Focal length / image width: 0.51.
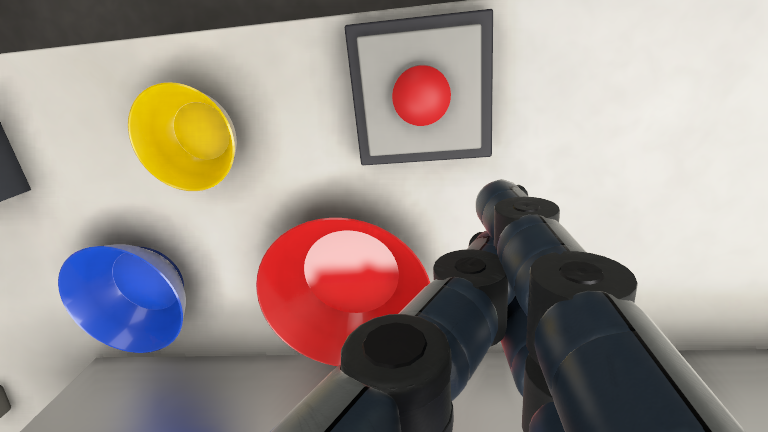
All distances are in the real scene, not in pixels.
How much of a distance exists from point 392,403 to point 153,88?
37.8cm

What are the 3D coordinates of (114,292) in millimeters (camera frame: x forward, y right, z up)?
(487, -326, -93)

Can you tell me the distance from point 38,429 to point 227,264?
0.27 m

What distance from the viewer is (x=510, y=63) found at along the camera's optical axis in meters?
0.36

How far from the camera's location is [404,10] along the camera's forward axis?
0.35m

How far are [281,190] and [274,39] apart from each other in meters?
0.15

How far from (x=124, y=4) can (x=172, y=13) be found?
0.13 meters

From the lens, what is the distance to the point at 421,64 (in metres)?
0.33

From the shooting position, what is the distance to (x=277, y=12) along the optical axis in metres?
1.02

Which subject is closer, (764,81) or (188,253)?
(764,81)

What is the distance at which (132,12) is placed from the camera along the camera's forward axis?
41.24 inches

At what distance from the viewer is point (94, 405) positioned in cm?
46.7

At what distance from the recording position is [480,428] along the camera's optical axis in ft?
1.29

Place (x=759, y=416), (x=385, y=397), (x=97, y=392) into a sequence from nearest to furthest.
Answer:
(x=385, y=397) → (x=759, y=416) → (x=97, y=392)

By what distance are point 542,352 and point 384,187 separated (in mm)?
353

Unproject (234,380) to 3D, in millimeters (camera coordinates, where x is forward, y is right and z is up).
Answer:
(482, -179, -197)

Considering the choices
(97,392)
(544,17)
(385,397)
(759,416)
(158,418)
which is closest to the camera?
(385,397)

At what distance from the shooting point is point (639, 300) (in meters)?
0.44

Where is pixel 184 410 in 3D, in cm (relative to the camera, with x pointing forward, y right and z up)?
(44.8, -22.2, -21.7)

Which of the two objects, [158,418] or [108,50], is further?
[158,418]

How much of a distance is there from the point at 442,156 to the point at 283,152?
6.36 inches

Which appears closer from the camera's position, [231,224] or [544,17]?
[544,17]

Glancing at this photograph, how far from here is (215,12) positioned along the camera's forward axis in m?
1.03
